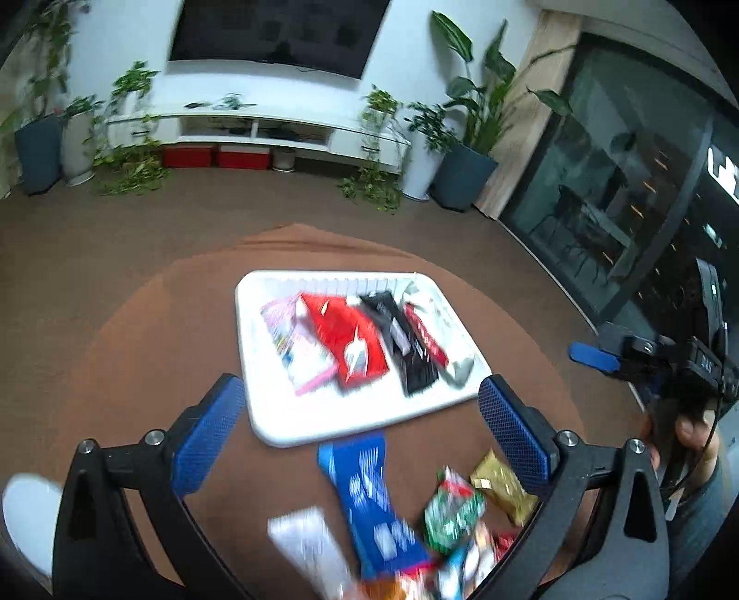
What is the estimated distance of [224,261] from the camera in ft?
1.227

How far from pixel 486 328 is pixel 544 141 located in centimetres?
275.2

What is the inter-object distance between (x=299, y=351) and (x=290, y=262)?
18.0cm

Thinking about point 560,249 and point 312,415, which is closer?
point 312,415

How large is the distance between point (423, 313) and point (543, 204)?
282.8cm

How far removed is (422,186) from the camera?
2.078 metres

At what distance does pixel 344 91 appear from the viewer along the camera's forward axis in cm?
165.1

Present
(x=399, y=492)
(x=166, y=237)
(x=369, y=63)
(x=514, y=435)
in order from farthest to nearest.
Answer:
(x=369, y=63) → (x=166, y=237) → (x=399, y=492) → (x=514, y=435)

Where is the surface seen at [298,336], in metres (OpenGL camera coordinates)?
(-0.069, -0.042, -0.304)

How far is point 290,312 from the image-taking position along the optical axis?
329mm

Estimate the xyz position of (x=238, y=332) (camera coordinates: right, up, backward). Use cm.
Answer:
(-14.4, -4.0, -30.8)

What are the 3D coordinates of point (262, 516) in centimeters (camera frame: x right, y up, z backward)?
(-8.7, -19.1, -18.4)

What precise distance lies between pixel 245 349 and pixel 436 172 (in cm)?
224.4

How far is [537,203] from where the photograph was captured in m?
2.408

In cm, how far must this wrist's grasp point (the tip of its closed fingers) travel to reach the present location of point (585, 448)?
10.1

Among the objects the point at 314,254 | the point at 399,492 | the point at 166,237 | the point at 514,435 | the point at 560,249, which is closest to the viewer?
the point at 514,435

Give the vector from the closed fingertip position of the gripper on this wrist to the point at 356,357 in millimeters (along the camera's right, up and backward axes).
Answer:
(-5, -25, -154)

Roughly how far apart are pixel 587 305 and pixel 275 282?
265.5 centimetres

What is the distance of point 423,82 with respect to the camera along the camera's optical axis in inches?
67.47

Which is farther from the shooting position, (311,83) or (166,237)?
(311,83)

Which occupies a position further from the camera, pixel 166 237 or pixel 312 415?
pixel 166 237

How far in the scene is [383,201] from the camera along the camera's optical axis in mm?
1861

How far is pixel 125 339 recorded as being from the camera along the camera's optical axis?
0.802ft

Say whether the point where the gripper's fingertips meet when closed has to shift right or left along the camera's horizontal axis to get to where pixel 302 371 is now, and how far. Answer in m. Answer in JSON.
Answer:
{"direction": "left", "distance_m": 0.061}

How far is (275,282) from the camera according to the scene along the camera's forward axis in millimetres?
345

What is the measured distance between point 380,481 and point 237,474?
0.433 ft

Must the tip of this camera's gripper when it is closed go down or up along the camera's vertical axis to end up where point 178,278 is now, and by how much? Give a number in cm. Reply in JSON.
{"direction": "up", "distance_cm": 6.1}
